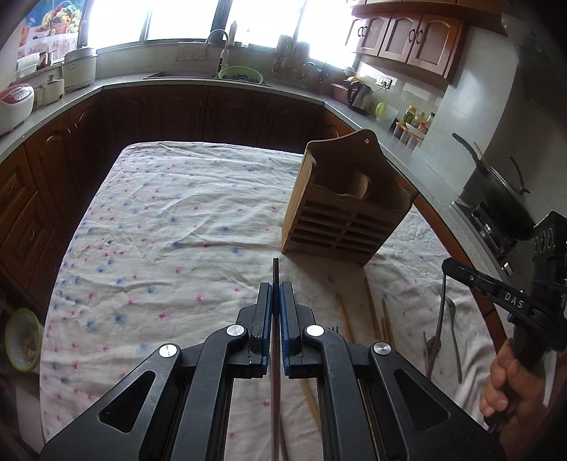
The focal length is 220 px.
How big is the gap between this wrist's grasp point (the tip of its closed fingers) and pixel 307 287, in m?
0.158

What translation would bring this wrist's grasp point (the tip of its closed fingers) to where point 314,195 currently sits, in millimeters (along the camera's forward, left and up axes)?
(110, -47, 76)

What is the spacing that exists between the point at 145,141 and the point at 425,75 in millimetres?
1742

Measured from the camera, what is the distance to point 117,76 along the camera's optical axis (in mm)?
1039

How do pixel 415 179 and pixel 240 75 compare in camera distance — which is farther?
pixel 240 75

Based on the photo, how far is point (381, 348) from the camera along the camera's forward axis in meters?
0.061

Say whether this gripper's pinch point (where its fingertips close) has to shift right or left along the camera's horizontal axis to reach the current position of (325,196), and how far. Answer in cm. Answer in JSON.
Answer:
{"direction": "right", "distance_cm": 6.0}

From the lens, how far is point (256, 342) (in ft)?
0.233

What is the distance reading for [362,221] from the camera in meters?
0.264

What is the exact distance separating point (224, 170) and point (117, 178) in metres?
0.219

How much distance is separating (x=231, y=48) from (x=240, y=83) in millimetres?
587

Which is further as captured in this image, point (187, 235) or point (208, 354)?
point (187, 235)

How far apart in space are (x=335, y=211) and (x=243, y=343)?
0.213 m

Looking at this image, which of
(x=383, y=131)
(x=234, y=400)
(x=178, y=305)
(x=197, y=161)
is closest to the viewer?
(x=234, y=400)

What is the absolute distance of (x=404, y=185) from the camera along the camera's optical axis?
663 millimetres

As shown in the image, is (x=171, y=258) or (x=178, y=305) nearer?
(x=178, y=305)

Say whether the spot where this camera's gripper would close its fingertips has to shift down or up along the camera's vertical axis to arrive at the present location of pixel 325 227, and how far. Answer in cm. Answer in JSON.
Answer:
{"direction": "up", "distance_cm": 4.2}

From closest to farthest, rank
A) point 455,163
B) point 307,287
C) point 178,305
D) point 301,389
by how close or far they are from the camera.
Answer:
point 301,389, point 178,305, point 307,287, point 455,163

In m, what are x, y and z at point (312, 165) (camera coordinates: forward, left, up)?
(0.222, -0.042, 0.071)

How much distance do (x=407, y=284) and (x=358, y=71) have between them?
7.028ft

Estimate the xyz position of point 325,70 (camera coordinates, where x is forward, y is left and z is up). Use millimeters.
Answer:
(1295, -403, 1234)

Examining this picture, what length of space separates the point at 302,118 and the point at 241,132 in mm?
394

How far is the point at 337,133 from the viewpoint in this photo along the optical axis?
108.0 centimetres

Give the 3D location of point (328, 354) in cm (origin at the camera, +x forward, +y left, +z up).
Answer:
(6.2, -1.8, -4.0)

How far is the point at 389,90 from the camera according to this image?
1.247 metres

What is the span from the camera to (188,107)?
107.0 cm

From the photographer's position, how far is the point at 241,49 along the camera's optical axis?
122.7cm
